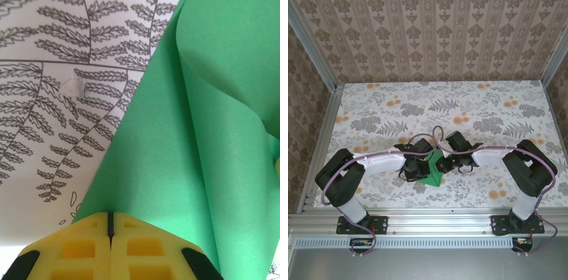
Which way should I jog the tool to line it up with the paper at x=180, y=145, left or right? Reply in plain English.
The paper at x=180, y=145 lies to the gripper's right.

Given the wrist camera frame, should the end effector be moved up or down to point directly at the paper at x=180, y=145? Reply in plain English.
In the camera picture, the vertical way to aim at the paper at x=180, y=145 is up.

